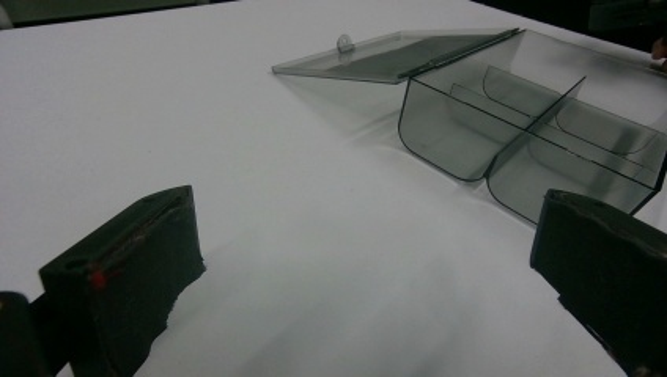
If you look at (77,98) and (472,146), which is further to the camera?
(77,98)

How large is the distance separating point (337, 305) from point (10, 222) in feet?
0.486

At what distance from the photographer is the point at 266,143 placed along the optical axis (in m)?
0.209

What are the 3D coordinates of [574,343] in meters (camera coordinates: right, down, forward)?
(0.095, 0.061, 0.134)

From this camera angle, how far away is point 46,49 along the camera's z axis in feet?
0.900

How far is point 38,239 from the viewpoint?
145 mm

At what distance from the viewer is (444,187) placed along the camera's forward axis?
194 millimetres

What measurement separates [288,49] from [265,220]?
21.4 cm

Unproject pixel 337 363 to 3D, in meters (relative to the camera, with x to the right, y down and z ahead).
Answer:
(0.001, 0.062, 0.120)

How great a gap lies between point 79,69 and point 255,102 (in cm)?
13.9

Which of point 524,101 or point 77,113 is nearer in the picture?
point 77,113

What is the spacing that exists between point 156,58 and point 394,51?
8.52 inches

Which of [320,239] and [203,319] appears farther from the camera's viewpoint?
[320,239]

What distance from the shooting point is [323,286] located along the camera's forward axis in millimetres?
142

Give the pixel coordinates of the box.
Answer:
[543, 137]

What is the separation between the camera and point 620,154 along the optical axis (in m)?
0.236

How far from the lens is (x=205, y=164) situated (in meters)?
0.190

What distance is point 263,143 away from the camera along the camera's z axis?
0.684ft
